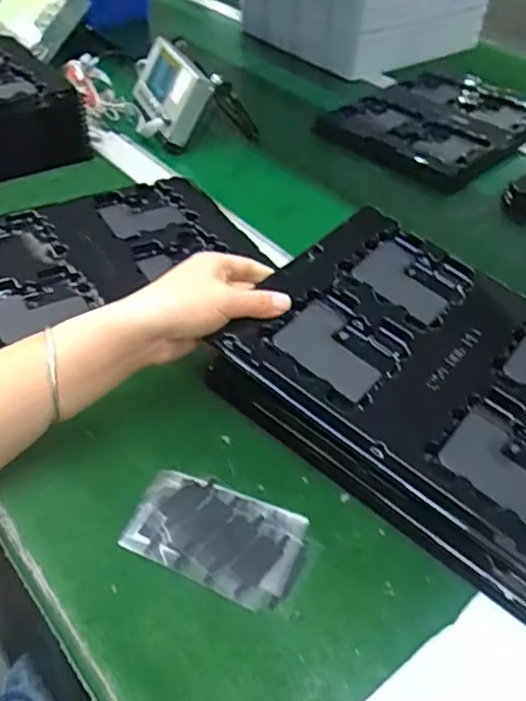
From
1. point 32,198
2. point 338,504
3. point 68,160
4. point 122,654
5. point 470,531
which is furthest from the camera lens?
point 68,160

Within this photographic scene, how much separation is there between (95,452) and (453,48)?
0.962m

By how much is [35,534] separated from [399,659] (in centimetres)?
23.0

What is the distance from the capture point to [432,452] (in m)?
0.394

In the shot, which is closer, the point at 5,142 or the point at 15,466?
the point at 15,466

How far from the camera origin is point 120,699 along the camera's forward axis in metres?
0.317

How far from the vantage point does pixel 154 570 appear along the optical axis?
369 millimetres

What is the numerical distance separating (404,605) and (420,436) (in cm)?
10.5

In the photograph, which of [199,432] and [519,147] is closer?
[199,432]

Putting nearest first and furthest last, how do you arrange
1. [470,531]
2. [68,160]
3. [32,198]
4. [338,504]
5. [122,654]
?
[122,654]
[470,531]
[338,504]
[32,198]
[68,160]

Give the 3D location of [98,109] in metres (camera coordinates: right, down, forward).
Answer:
(-0.219, -0.320, 0.815)

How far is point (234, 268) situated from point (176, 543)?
0.662ft

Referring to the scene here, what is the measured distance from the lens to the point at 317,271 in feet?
1.606

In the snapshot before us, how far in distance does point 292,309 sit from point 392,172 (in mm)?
436

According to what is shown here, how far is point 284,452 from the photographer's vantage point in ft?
1.442

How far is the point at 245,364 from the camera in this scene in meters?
0.422

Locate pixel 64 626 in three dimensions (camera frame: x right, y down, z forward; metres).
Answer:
(-0.114, 0.158, 0.343)

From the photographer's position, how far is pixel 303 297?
46.4 cm

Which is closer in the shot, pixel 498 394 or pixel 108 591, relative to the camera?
pixel 108 591

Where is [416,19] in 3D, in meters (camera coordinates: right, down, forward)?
(0.234, -0.504, 0.947)

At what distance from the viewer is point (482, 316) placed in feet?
1.559

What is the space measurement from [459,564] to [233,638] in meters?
0.148

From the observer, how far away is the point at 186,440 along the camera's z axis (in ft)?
1.460
